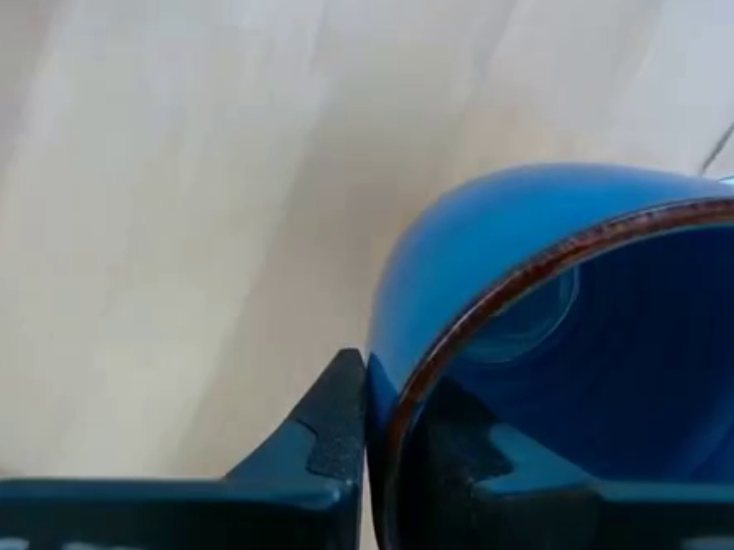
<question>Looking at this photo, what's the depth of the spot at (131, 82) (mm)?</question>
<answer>Roughly 179 mm.</answer>
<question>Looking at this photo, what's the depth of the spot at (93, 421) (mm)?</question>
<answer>Roughly 201 mm.</answer>
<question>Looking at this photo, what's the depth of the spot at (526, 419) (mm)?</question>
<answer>Roughly 143 mm.</answer>
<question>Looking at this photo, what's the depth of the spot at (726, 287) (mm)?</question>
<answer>Roughly 128 mm.</answer>
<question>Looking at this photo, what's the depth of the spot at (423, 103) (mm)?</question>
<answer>Roughly 199 mm.</answer>
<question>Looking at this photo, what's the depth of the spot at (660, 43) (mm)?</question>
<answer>Roughly 210 mm.</answer>
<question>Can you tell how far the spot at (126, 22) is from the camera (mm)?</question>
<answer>The spot at (126, 22) sits about 174 mm away.</answer>
